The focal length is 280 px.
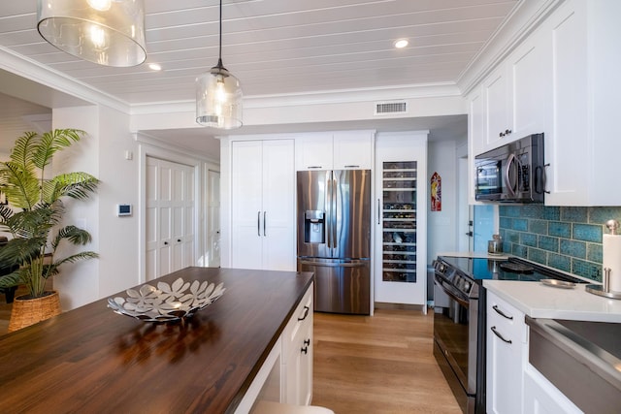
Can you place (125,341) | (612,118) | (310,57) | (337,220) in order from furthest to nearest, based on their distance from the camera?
(337,220), (310,57), (612,118), (125,341)

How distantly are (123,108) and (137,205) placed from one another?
1.20 m

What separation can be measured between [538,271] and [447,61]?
1768 mm

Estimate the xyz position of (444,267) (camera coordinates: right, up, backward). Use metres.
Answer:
(1.05, -0.47, -2.18)

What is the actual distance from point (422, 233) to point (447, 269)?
142cm

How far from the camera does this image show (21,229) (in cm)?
261

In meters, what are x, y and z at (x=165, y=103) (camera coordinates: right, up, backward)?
(-1.75, 1.25, -3.36)

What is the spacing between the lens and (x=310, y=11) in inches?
68.9

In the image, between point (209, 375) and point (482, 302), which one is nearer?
point (209, 375)

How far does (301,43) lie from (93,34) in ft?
4.38

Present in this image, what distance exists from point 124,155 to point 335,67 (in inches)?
108

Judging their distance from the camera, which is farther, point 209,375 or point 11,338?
point 11,338

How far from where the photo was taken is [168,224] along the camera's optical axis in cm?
435

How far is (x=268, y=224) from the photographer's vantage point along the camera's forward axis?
3.69 metres

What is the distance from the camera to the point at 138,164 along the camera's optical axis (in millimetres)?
3650

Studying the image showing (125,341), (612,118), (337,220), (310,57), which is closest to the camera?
(125,341)

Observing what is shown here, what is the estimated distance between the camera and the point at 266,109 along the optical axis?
3154 millimetres

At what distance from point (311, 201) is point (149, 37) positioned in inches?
86.7

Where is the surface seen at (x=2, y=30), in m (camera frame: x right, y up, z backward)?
(-2.17, 1.24, -1.96)

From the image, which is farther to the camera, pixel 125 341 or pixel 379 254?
pixel 379 254

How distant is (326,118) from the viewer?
120 inches

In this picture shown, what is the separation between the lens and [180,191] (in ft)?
15.4

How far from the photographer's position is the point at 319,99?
3.03 m
